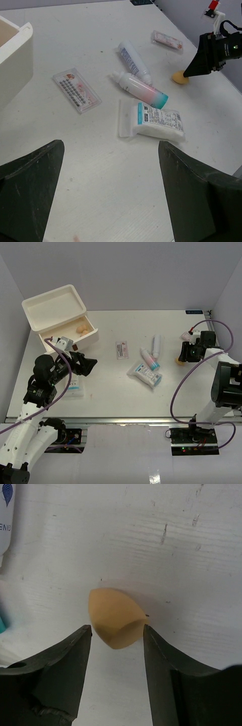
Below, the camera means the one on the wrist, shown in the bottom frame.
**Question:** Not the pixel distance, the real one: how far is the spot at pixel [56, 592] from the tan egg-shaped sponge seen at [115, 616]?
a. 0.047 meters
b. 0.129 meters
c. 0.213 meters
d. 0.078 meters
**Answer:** d.

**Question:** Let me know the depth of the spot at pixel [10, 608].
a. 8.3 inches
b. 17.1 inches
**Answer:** a.

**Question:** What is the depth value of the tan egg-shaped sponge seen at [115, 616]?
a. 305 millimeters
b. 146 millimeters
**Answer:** b.

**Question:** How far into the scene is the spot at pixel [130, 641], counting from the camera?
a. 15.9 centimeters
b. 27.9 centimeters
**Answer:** a.

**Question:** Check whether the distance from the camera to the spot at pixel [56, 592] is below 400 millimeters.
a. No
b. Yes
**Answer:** b.

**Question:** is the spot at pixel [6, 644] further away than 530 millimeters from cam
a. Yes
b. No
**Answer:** b.

